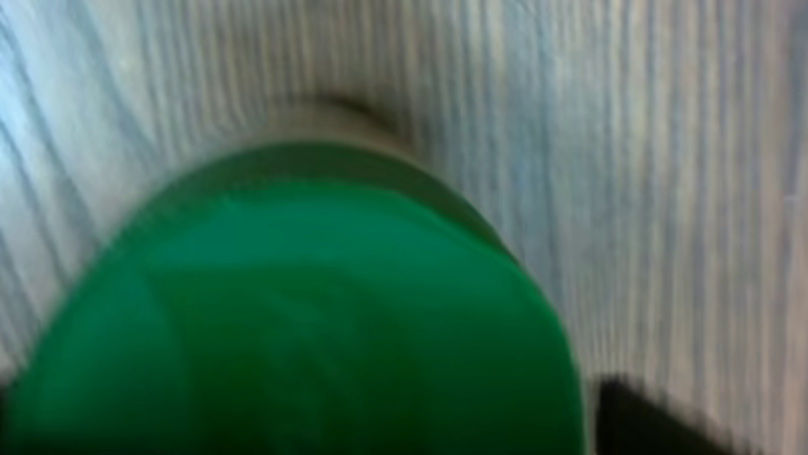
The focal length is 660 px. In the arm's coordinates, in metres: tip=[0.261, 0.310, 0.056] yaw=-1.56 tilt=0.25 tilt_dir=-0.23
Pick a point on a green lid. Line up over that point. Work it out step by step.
Green lid: at (301, 367)
Spot straight below the gripper: (324, 404)
Error right in the image: about -0.004 m
Error up in the image: about 0.018 m
Image right, in the arm's axes = (cos(yaw), sin(yaw)) = (cos(-1.56), sin(-1.56)) = (0.011, -1.000)
Image up, in the arm's axes = (-sin(yaw), cos(yaw)) = (1.000, 0.011)
Move = error right * image right + error up * image up = -0.004 * (0.011, -1.000) + 0.018 * (1.000, 0.011) = (0.018, 0.004) m
Target = tip + move = (0.261, 0.310) + (0.018, 0.004) = (0.279, 0.314) m
Length of the move = sqrt(0.018^2 + 0.004^2) = 0.018 m
Lined up to begin with (within 0.02 m)? 0.018 < 0.02, so yes
